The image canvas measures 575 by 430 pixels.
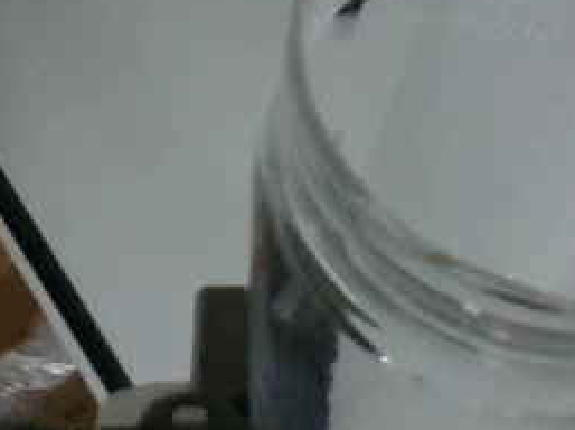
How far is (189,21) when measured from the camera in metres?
0.998

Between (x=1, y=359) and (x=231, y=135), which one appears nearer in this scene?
(x=231, y=135)

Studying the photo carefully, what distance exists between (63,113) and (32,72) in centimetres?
4.1

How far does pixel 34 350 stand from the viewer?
128.1 cm

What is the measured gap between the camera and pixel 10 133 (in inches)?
41.26

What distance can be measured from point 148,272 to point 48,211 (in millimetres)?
95

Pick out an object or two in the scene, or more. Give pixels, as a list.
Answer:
- jar (547,209)

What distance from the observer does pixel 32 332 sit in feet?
4.135

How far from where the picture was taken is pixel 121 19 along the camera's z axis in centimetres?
101.5

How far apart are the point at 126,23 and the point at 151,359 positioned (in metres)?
0.255

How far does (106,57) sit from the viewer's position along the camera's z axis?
102.0 centimetres

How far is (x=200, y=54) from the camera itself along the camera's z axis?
0.996m

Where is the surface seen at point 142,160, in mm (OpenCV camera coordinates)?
(-110, -41, 1017)

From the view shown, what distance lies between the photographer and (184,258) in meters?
1.010

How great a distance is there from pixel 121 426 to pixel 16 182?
921 mm

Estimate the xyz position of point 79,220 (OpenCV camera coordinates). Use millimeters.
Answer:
(-160, 4, 1035)
